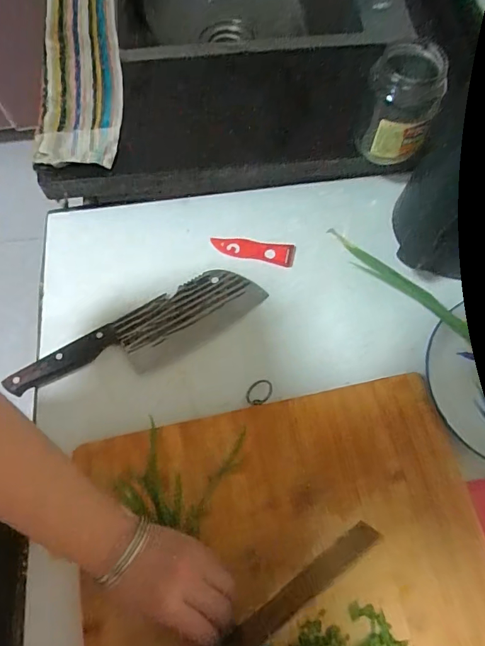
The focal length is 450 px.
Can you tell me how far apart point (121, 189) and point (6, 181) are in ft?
4.090

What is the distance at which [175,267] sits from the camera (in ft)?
1.868

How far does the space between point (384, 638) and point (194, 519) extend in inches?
7.53

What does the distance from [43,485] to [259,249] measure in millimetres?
363

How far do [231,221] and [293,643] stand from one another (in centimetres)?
45.6

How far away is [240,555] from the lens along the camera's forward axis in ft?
1.360

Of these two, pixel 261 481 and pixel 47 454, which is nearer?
pixel 47 454

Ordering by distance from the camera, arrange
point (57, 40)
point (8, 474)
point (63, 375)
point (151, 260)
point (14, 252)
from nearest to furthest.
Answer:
point (8, 474) → point (63, 375) → point (151, 260) → point (57, 40) → point (14, 252)

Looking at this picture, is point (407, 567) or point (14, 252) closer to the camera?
point (407, 567)

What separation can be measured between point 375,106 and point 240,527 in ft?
1.500

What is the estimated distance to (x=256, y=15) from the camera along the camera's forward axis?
999mm

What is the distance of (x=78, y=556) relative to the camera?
1.157 feet

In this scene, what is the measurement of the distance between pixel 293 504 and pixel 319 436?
6.9cm

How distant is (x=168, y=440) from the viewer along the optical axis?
1.485 ft

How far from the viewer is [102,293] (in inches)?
22.40

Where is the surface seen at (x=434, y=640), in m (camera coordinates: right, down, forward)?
(0.165, 0.271, 0.388)

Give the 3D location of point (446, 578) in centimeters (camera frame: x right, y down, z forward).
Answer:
(18.2, 22.7, 40.4)

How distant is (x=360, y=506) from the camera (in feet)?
1.396

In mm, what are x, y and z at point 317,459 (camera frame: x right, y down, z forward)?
(73, 133, 442)

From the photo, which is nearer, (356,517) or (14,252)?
(356,517)

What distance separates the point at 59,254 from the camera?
58.9 cm

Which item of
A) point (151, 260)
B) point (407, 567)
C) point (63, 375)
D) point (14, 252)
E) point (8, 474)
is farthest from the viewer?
point (14, 252)

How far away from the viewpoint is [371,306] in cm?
51.0
